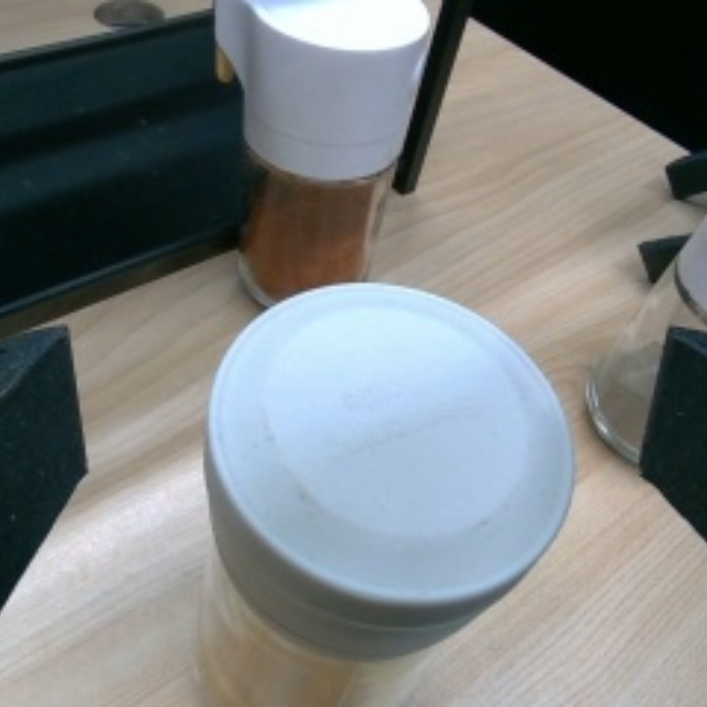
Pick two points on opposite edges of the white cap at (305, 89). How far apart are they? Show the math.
Physical size ≈ 5.6 cm
Edge pixels: (245, 89), (413, 89)
Size in the image = 413 - 245 = 168 px
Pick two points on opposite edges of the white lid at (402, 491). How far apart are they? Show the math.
Physical size ≈ 5.4 cm
Edge pixels: (243, 333), (502, 591)
Size in the image = √((502 - 243)² + (591 - 333)²) = 366 px
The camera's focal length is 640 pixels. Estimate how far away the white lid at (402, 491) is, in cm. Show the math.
Distance from the camera = focal length × physical size / size in the image = 640 × 5.4 / 366 = 9.4 cm
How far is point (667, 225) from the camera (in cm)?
37.4
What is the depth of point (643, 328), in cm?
23.6
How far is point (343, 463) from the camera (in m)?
0.092
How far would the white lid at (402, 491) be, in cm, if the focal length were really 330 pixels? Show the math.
Distance from the camera = focal length × physical size / size in the image = 330 × 5.4 / 366 = 4.9 cm
